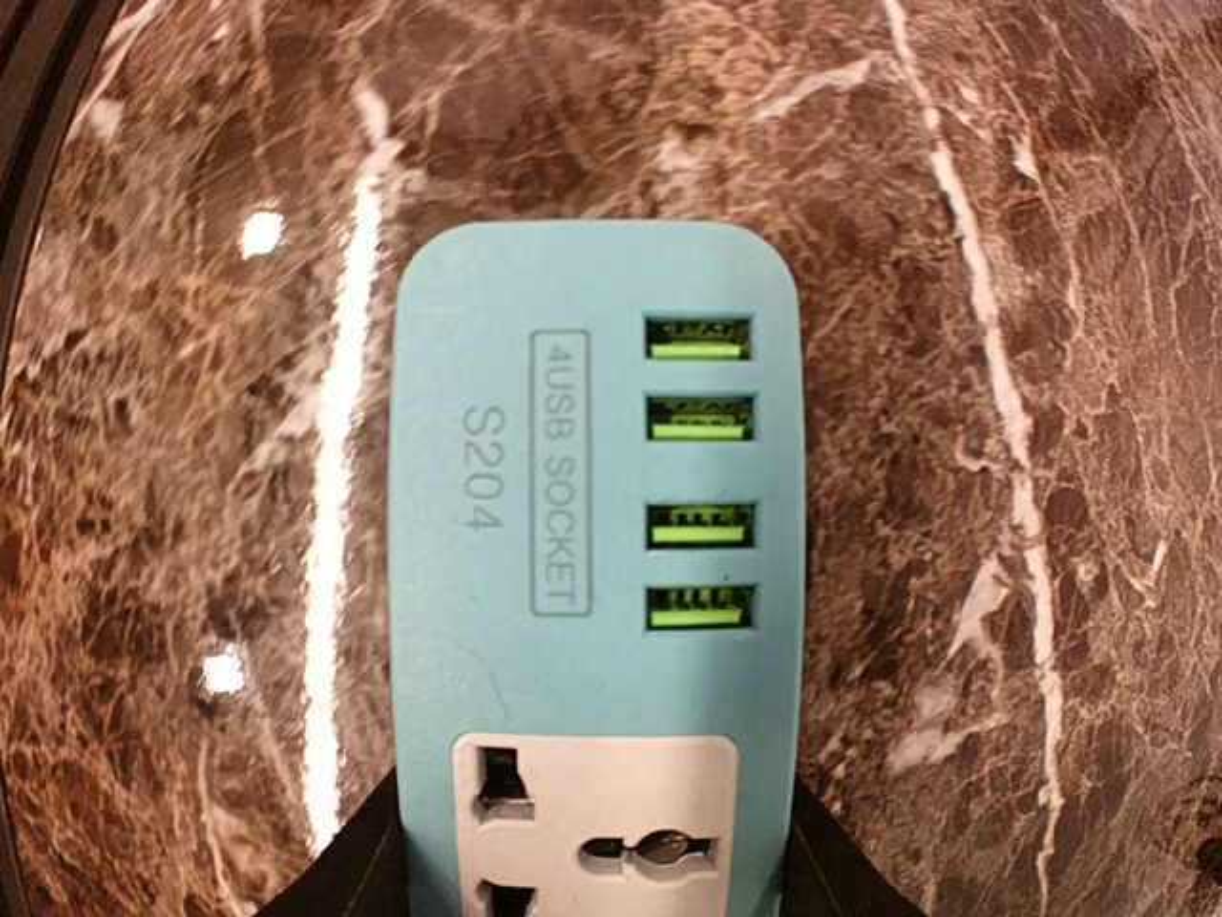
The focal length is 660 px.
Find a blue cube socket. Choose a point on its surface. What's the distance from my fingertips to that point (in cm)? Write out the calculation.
Where the fingertips would meet: at (595, 792), depth ≈ 9.4 cm
Blue cube socket: at (600, 444), depth ≈ 7.1 cm
Forward = object depth - fingertip depth = 7.1 - 9.4 = -2.3 cm
Right of the fingertips ≈ 0.0 cm
Down from the fingertips ≈ -5.4 cm
Total distance = sqrt(forward^2 + right^2 + down^2) = sqrt((-2.3)^2 + 0.0^2 + (-5.4)^2) = 5.9 cm
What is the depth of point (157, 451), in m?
0.102
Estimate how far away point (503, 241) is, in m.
0.073
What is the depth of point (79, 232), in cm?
10.3
